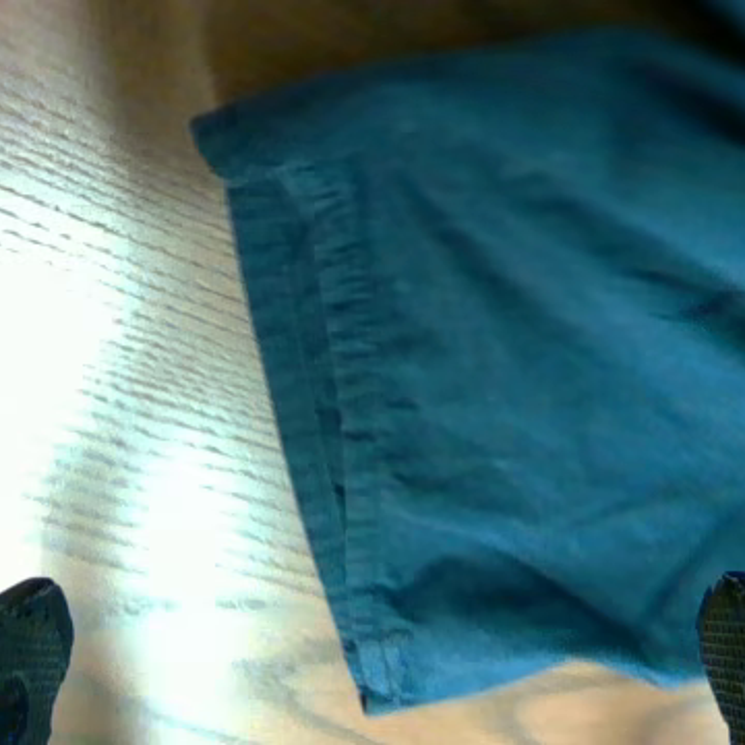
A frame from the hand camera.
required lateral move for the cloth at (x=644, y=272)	Right.
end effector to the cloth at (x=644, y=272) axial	131 millimeters.
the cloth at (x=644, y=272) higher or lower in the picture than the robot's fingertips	Higher.
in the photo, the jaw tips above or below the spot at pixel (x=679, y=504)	Below.
